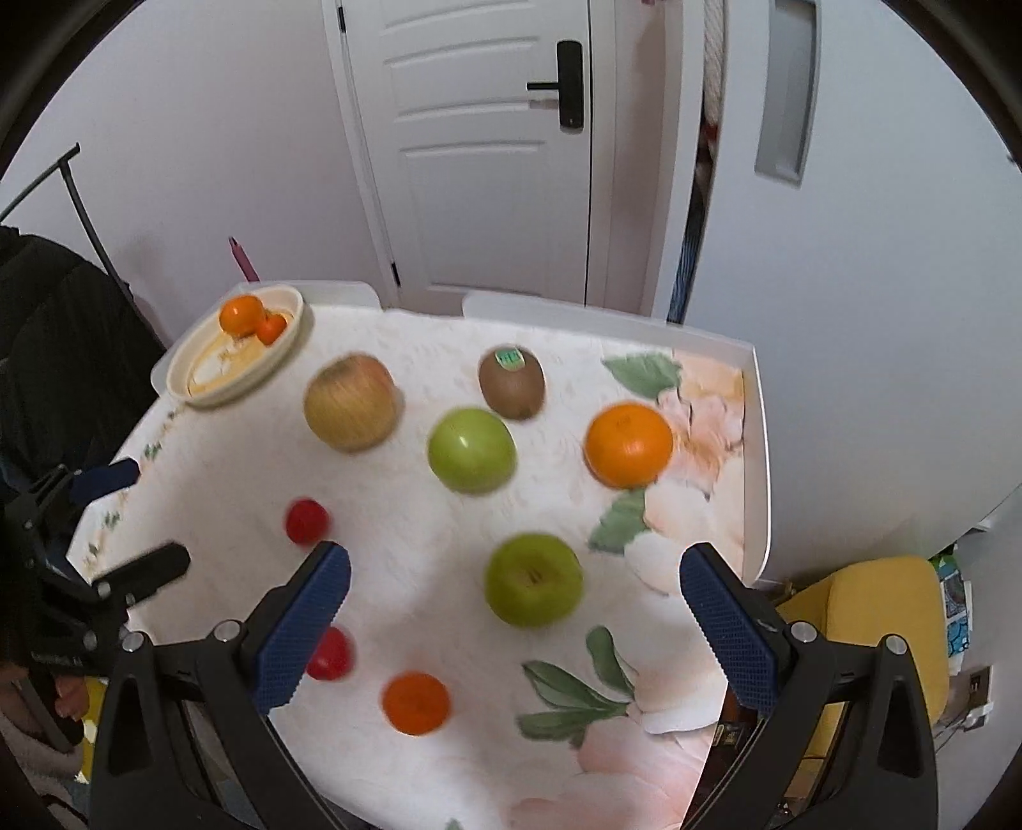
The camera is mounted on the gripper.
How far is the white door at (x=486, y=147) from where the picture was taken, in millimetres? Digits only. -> 929
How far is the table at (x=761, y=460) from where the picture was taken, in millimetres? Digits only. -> 221
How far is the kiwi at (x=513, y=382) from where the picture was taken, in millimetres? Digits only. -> 277
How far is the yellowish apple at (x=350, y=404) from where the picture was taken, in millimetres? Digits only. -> 244
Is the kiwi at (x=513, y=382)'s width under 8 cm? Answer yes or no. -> yes
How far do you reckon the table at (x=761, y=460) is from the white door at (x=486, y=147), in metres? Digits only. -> 1.144
